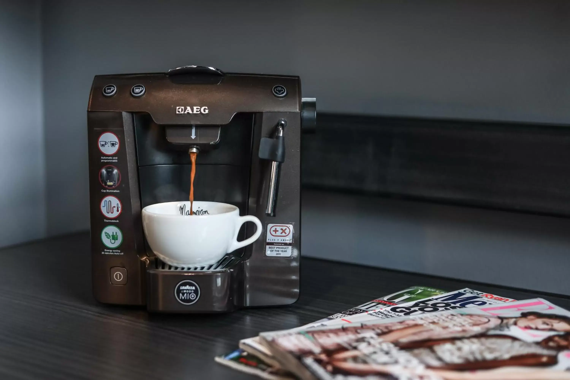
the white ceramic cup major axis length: 129 mm
